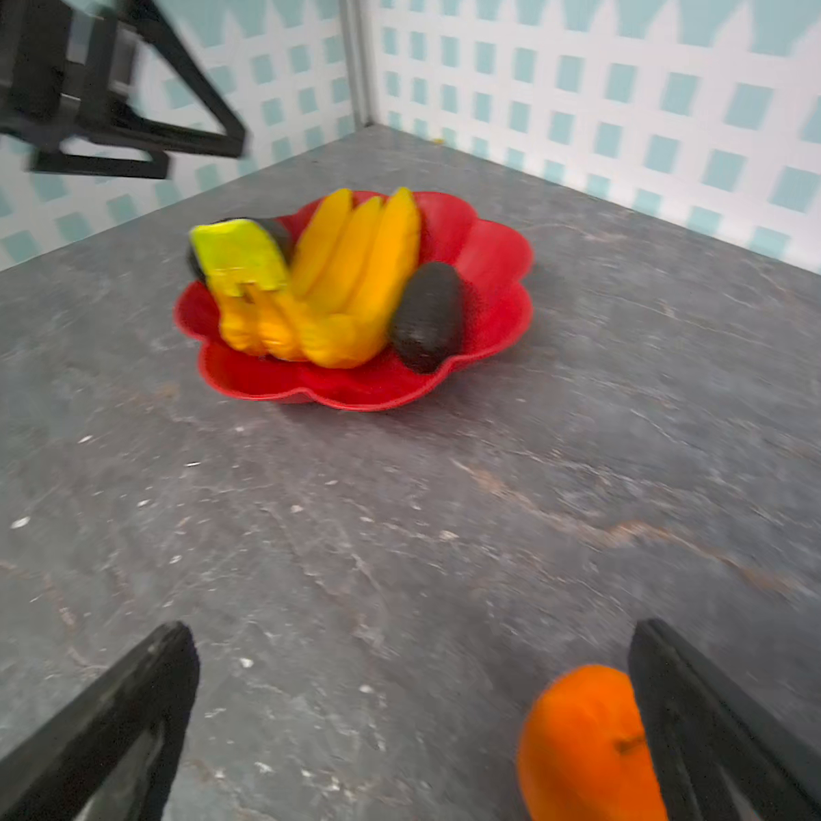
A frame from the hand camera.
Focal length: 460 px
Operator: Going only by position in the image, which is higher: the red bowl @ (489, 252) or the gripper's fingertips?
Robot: The red bowl @ (489, 252).
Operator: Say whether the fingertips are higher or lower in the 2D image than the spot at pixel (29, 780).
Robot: Higher.
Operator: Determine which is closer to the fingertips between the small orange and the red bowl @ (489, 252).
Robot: The small orange.
